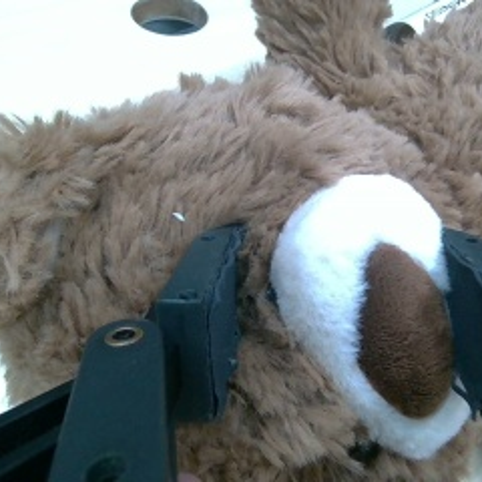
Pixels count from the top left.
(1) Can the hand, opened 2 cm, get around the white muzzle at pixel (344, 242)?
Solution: no
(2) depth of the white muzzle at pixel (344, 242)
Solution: Depth: 9.5 cm.
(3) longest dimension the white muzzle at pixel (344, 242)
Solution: I'd put the white muzzle at pixel (344, 242) at 6.1 cm.
